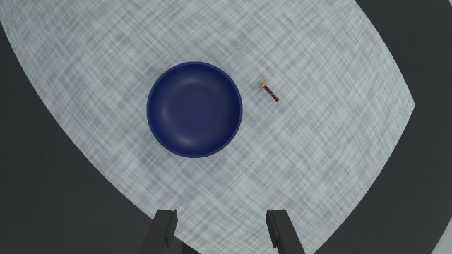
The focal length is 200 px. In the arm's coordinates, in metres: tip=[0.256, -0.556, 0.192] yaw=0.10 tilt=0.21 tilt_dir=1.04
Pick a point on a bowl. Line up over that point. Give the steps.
Bowl: pixel (194, 109)
Going straight down, the gripper lands at: (207, 161)
Offset right in the picture ≈ -0.016 m
Offset up in the picture ≈ 0.065 m
Picture right, in the arm's axes = (cos(yaw), sin(yaw)) = (cos(0.10), sin(0.10)) = (0.995, 0.100)
Picture up, in the arm's axes = (-sin(yaw), cos(yaw)) = (-0.100, 0.995)
Move = offset right · picture right + offset up · picture up = -0.016 · (0.995, 0.100) + 0.065 · (-0.100, 0.995) = (-0.022, 0.063) m
Target = tip + move = (0.256, -0.556) + (-0.022, 0.063) = (0.234, -0.493) m
Length of the move = √((-0.022)² + 0.063²) = 0.067 m
Lined up already (within 0.02 m)? 0.067 ≥ 0.02, so no
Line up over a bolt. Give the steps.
Bolt: pixel (268, 90)
Going straight down, the gripper lands at: (207, 161)
Offset right in the picture ≈ 0.075 m
Offset up in the picture ≈ 0.090 m
Picture right, in the arm's axes = (cos(yaw), sin(yaw)) = (cos(0.10), sin(0.10)) = (0.995, 0.100)
Picture up, in the arm's axes = (-sin(yaw), cos(yaw)) = (-0.100, 0.995)
Move = offset right · picture right + offset up · picture up = 0.075 · (0.995, 0.100) + 0.090 · (-0.100, 0.995) = (0.066, 0.097) m
Target = tip + move = (0.256, -0.556) + (0.066, 0.097) = (0.322, -0.459) m
Length of the move = √(0.066² + 0.097²) = 0.117 m
Lined up already (within 0.02 m)? 0.117 ≥ 0.02, so no
